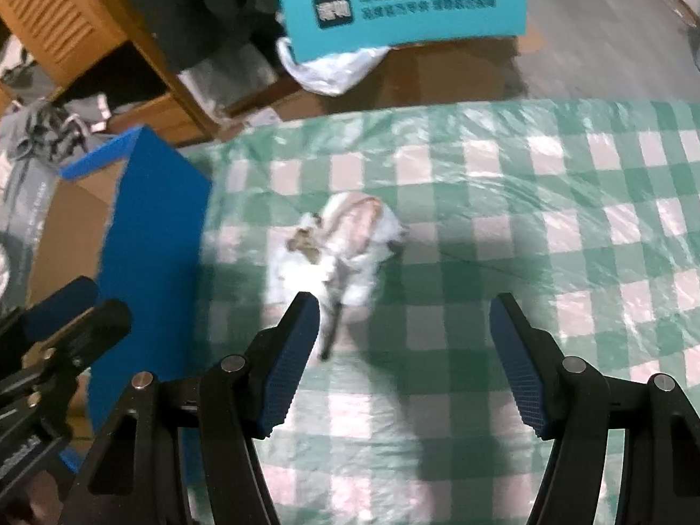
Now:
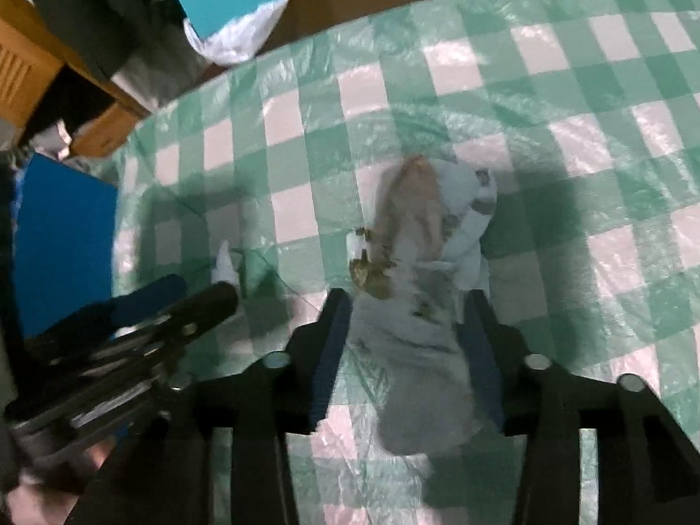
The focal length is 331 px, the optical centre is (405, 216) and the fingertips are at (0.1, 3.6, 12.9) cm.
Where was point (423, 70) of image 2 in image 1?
[526, 154]
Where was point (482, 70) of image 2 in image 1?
[566, 162]
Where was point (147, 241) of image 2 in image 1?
[258, 241]
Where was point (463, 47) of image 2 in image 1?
[555, 143]
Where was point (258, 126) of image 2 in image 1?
[389, 166]
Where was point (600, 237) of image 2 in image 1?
[628, 285]
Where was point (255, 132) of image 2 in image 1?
[386, 170]
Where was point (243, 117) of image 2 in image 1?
[374, 155]
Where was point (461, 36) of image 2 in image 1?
[554, 133]
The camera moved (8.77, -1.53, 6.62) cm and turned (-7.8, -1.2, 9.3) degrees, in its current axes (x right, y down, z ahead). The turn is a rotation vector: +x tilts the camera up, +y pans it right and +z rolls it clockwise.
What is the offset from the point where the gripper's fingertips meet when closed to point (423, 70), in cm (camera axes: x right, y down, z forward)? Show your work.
Same point in image 1: (526, 154)
Lens distortion: too large to triangulate
Depth ≈ 19.5 cm
Right of the camera ≈ 1.1 cm
Down from the camera ≈ -9.2 cm
Offset = (right, down, depth) − fingertips = (1.1, -9.2, 19.5) − (0.1, 3.6, 12.9) = (1.0, -12.8, 6.6) cm
Between the fingers? no
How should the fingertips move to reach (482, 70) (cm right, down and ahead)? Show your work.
Same point in image 1: (566, 162)
Lens distortion: too large to triangulate
Depth ≈ 18.8 cm
Right of the camera ≈ 4.8 cm
Down from the camera ≈ -9.0 cm
Offset = (right, down, depth) − fingertips = (4.8, -9.0, 18.8) − (0.1, 3.6, 12.9) = (4.7, -12.6, 5.9) cm
Between the fingers? no
